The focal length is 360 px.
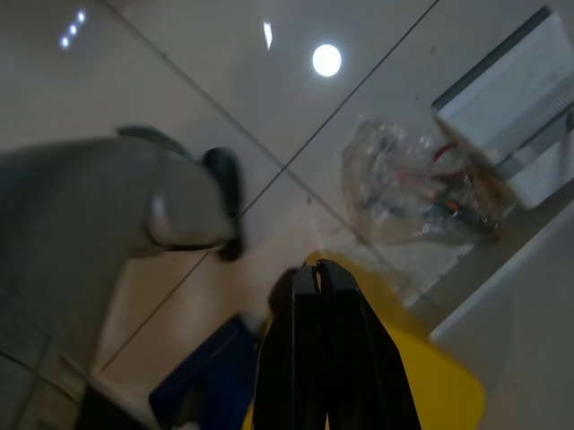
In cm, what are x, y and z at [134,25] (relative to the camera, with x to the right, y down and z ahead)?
(-24.1, -29.2, 57.5)

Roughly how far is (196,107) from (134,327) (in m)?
0.431

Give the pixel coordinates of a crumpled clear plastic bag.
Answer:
(413, 192)

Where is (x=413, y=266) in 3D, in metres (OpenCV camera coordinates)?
(0.224, 0.101, 0.631)

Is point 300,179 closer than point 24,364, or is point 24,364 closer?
point 24,364

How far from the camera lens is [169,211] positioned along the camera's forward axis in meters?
0.253

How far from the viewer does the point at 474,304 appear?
0.569 m

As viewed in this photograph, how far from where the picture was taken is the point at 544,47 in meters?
0.523

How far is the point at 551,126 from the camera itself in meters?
0.466

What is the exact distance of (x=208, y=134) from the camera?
627 mm

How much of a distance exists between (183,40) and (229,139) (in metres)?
0.171

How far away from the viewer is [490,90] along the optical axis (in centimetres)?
53.8

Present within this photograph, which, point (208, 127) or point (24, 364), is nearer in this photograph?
point (24, 364)

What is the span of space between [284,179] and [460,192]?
0.286 m

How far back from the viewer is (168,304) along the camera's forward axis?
682 mm

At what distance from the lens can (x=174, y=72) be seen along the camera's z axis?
595 mm

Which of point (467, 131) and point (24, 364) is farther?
point (467, 131)

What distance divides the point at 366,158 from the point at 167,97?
346mm
